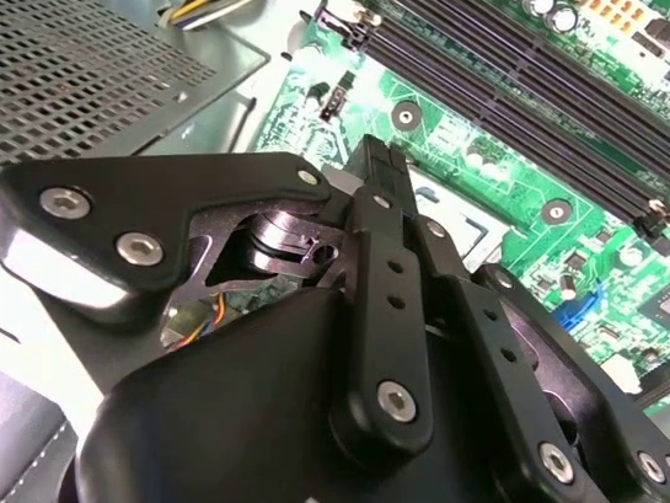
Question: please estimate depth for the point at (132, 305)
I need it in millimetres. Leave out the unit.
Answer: 71

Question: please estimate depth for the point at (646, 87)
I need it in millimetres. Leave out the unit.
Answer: 172

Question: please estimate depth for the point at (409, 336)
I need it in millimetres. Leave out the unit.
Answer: 83

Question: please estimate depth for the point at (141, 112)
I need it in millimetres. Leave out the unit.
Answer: 130

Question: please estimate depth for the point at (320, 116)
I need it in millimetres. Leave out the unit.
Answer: 190

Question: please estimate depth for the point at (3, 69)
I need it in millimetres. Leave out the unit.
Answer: 115

